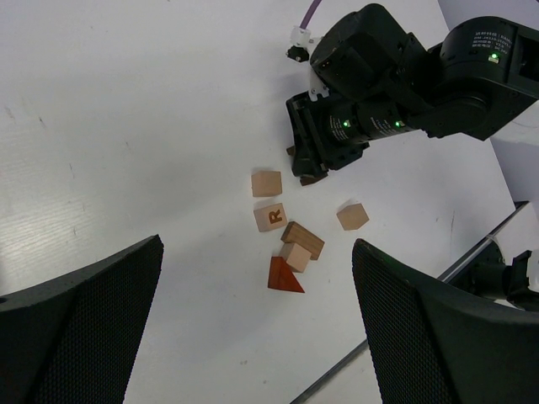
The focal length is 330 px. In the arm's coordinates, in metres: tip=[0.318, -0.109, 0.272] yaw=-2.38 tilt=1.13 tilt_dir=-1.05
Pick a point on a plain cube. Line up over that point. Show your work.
Plain cube: pixel (266, 183)
Spot straight below the gripper: (163, 257)
Error right in the picture ≈ 0.119 m
Error up in the picture ≈ 0.097 m
Picture right, in the arm's axes = (cos(yaw), sin(yaw)) = (cos(-2.38), sin(-2.38)) = (-0.724, -0.690)
Picture up, in the arm's axes = (-sin(yaw), cos(yaw)) = (0.690, -0.724)
Move = error right · picture right + error up · picture up = 0.119 · (-0.724, -0.690) + 0.097 · (0.690, -0.724) = (-0.019, -0.152) m
Target = tip + move = (0.318, -0.109) + (-0.019, -0.152) = (0.299, -0.261) m
Distance to move = √((-0.019)² + (-0.152)²) = 0.153 m
Lined up to begin with (within 0.02 m)? 0.153 ≥ 0.02, so no
